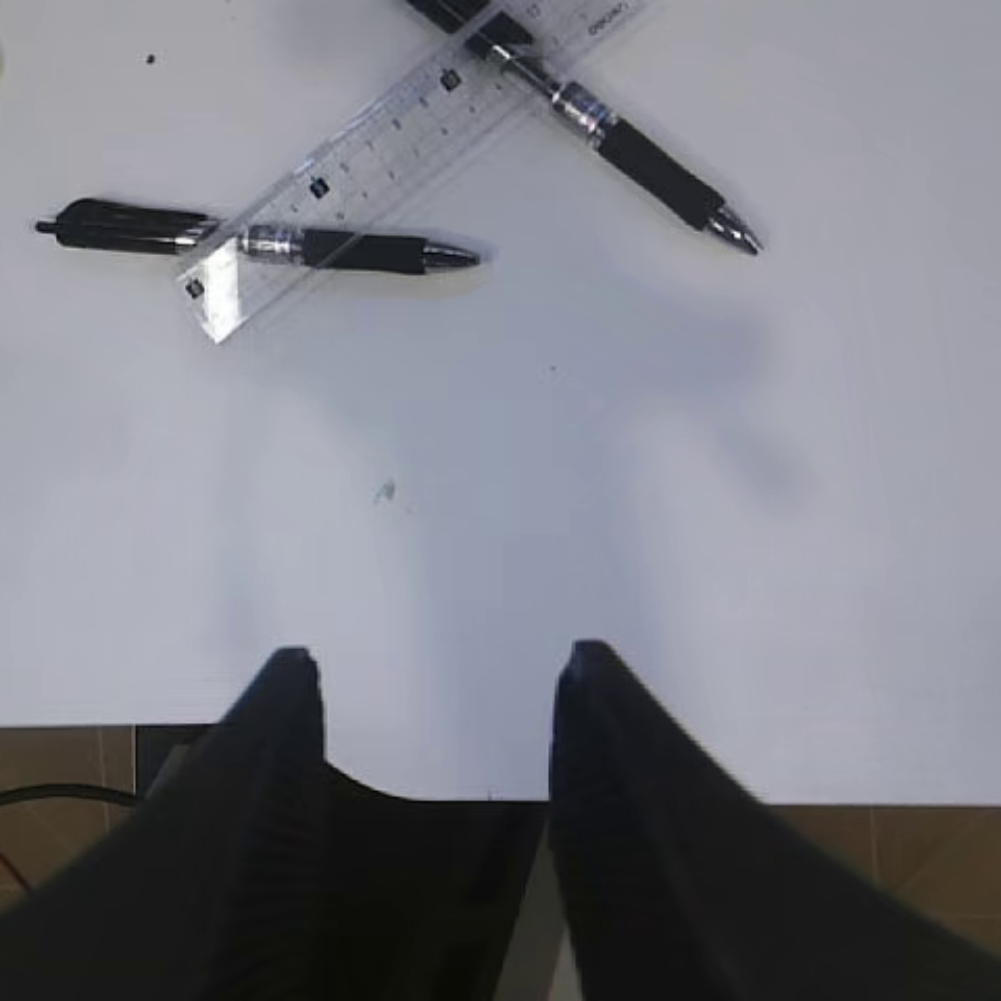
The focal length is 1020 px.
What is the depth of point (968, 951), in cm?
6.4
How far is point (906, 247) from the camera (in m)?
0.281
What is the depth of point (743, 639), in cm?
29.5
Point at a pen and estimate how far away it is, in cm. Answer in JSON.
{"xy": [503, 42], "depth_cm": 29.5}
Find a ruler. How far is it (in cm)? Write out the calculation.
Position in the image: (405, 140)
Edge pixels: (375, 103), (437, 179)
Span in the image = √((437 - 375)² + (179 - 103)²) = 98 px
Actual span ≈ 2.9 cm
Depth = focal length · actual span / span in the image = 1020 · 2.9 / 98 = 30.2 cm
